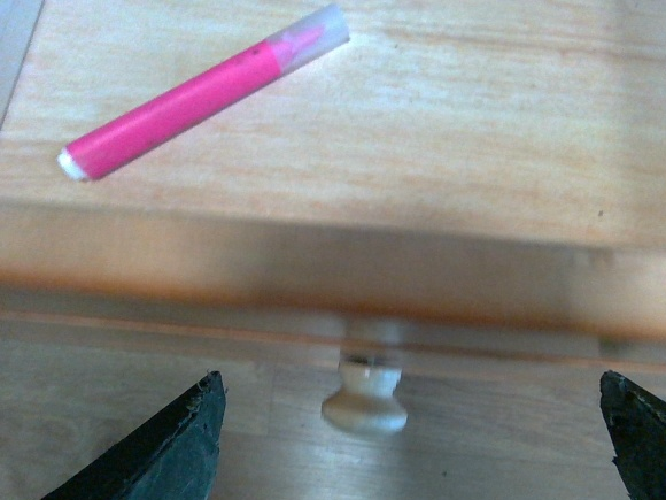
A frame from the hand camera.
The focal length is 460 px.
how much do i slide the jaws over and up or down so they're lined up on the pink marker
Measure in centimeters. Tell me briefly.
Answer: Needs 7 cm to the left and 4 cm up to point at the pink marker.
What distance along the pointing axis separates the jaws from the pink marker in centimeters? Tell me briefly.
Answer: About 12 cm along the axis.
